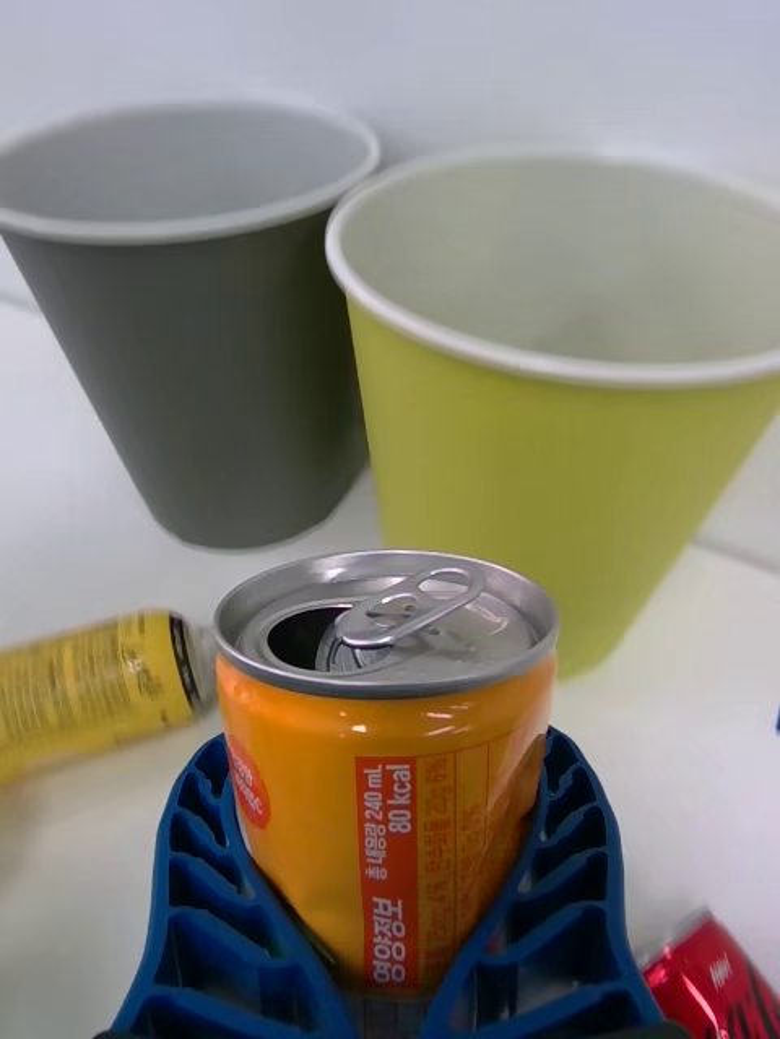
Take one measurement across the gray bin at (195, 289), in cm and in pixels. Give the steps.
Actual span ≈ 27.5 cm
Opposite edges: (189, 104), (189, 541)
Apparent span = 541 - 104 = 437 px
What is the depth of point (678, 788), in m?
0.33
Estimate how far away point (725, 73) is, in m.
0.28
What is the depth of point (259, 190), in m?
0.41
